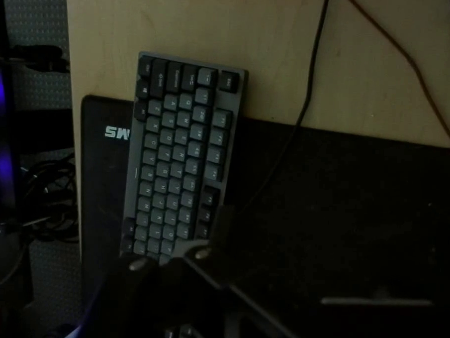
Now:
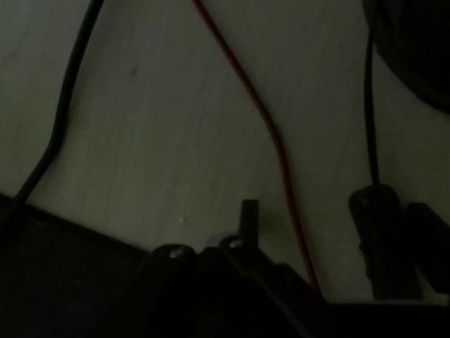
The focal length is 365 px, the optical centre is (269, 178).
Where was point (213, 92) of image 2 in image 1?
[377, 51]
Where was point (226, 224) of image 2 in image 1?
[395, 112]
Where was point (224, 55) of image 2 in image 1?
[379, 32]
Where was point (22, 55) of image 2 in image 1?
[289, 60]
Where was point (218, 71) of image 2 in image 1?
[378, 41]
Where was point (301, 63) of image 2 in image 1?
[417, 25]
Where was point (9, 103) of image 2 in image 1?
[286, 82]
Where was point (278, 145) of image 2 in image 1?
[414, 67]
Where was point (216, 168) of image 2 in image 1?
[384, 86]
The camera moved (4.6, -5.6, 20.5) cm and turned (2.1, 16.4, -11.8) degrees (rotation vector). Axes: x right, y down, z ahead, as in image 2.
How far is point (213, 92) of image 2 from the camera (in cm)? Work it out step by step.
In image 1: (377, 51)
Lens distortion: small
Without the rotation = (377, 51) rotated by (-2.1, -16.4, 11.8) degrees = (290, 84)
Parallax in x = 290 − 213 = 77 px
Pixels from centre = 290 − 269 = 21 px
Depth = (focal length × move right − pixels from centre × move ahead) ÷ parallax = (365 × 4.6 − 21 × 20.5) ÷ 77 = (1679 − 430.5) ÷ 77 = 1248.5 ÷ 77 = 16.2 cm
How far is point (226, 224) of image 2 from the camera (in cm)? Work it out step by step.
In image 1: (395, 112)
Lens distortion: small
Without the rotation = (395, 112) rotated by (-2.1, -16.4, 11.8) degrees = (295, 144)
Parallax in y = 144 − 224 = -80 px
Pixels from centre = 144 − 178 = -34 px
Depth = (focal length × move down − pixels from centre × move ahead) ÷ parallax = (365 × (-5.6) − (-34) × 20.5) ÷ (-80) = (-2044 − (-697)) ÷ (-80) = -1347 ÷ (-80) = 16.8 cm
